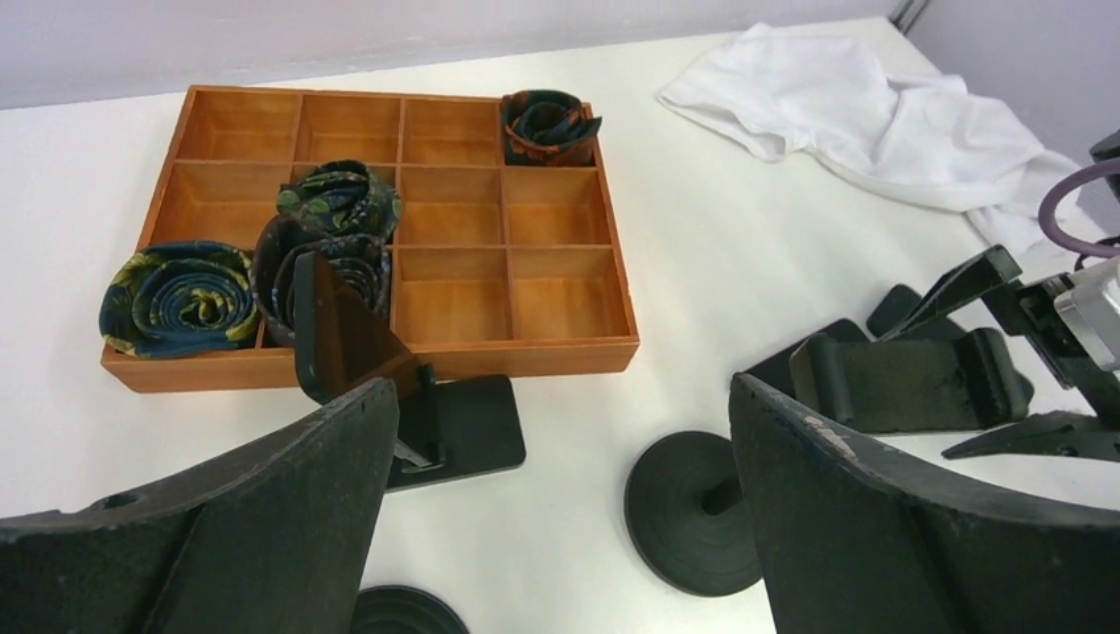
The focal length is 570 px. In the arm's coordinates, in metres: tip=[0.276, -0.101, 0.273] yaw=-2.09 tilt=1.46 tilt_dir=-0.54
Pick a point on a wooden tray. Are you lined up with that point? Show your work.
Wooden tray: pixel (511, 296)
Spot straight below the gripper: (507, 568)
Offset right in the picture: about -0.008 m
Offset up in the picture: about 0.179 m
Picture right, in the arm's axes = (cos(yaw), sin(yaw)) = (cos(-2.09), sin(-2.09)) = (-0.496, -0.868)
Picture up, in the arm's axes = (-sin(yaw), cos(yaw)) = (0.868, -0.496)
Move = offset right * picture right + offset up * picture up = -0.008 * (-0.496, -0.868) + 0.179 * (0.868, -0.496) = (0.159, -0.082) m
Goal = tip + move = (0.276, -0.101) + (0.159, -0.082) = (0.435, -0.183) m
Length of the move = sqrt(0.159^2 + (-0.082)^2) = 0.179 m
Lined up (within 0.02 m)? 0.179 >= 0.02, so no
